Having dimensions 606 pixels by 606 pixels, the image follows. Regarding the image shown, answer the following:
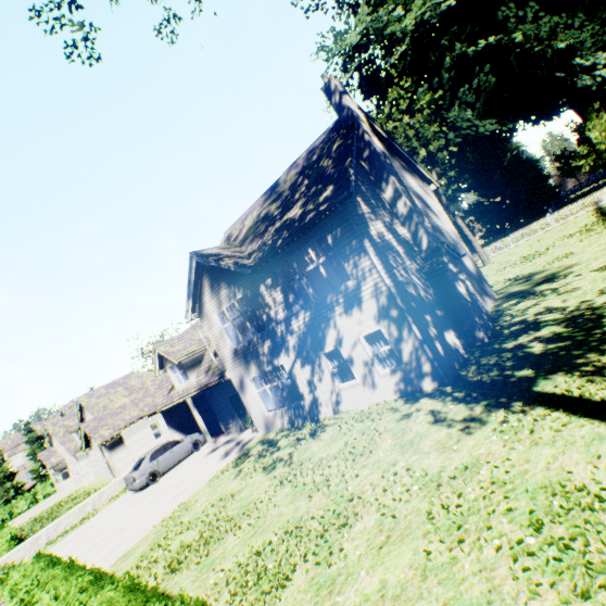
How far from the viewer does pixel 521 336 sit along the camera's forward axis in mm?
11993

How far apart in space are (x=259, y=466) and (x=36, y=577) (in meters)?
6.96

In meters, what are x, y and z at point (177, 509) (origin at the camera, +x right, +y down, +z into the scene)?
(-4.78, 7.82, 13.24)

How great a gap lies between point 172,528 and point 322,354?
7917 mm

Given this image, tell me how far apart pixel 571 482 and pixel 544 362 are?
187 inches

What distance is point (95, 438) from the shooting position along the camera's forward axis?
27.4m

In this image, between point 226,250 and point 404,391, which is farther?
point 226,250

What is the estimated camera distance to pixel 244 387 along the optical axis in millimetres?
17335

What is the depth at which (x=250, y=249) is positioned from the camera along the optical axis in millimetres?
15882

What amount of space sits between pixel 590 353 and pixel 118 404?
33176mm

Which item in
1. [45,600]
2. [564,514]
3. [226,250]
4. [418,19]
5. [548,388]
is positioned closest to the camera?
[564,514]

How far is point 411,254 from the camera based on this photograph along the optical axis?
13558mm

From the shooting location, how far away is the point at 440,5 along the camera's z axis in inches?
1178

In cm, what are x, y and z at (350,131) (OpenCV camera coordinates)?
(185, -682, 1369)

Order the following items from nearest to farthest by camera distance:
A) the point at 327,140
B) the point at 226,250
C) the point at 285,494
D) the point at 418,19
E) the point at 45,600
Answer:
1. the point at 45,600
2. the point at 285,494
3. the point at 327,140
4. the point at 226,250
5. the point at 418,19

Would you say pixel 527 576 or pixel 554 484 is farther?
pixel 554 484

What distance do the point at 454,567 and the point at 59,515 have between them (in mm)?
31472

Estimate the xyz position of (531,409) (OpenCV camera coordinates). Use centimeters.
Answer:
(483, 225, 770)

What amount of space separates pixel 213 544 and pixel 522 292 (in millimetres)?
16629

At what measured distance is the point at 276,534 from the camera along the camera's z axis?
26.9ft

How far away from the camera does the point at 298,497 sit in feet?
30.7

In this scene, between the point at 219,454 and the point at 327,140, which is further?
the point at 219,454

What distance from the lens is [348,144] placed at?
43.0 feet
